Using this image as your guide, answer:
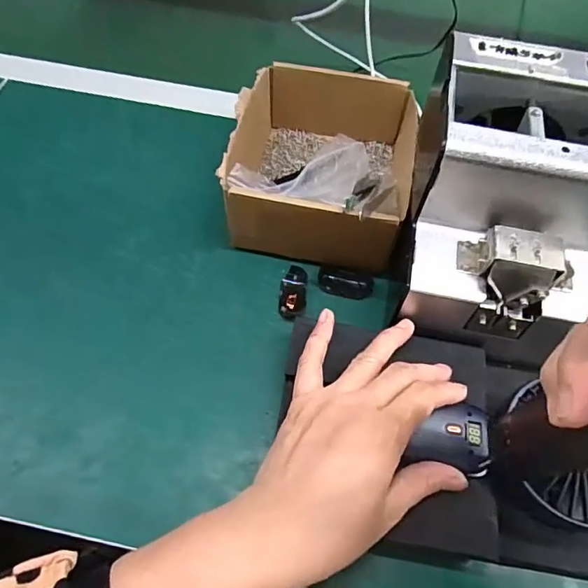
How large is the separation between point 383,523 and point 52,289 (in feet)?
0.980

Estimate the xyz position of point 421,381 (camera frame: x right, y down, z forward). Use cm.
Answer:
(7.5, 5.2, 28.6)

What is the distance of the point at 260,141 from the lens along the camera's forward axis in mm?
472

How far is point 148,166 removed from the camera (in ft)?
1.627

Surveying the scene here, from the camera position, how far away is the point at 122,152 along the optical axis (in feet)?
1.654

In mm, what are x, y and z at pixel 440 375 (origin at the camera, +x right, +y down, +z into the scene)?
(94, 53, 312)

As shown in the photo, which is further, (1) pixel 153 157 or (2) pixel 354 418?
(1) pixel 153 157

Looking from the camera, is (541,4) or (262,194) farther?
(541,4)

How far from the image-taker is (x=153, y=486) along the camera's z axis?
0.318 metres

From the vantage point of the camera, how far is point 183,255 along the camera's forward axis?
427mm

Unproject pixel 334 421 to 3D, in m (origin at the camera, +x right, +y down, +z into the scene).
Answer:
(0.022, 0.070, 0.267)

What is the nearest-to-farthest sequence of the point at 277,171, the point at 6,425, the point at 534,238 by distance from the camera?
the point at 534,238 < the point at 6,425 < the point at 277,171

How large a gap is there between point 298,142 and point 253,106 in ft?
0.260

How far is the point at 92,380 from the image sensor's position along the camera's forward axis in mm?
351

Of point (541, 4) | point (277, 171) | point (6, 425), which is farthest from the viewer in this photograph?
point (541, 4)

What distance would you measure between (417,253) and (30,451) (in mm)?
294

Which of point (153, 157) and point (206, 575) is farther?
point (153, 157)

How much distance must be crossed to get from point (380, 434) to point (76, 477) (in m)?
0.203

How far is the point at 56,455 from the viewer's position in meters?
0.329

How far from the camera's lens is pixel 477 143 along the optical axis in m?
0.284

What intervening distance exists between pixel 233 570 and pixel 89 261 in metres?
0.278

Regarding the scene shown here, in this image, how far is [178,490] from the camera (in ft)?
1.043

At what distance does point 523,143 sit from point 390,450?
194mm
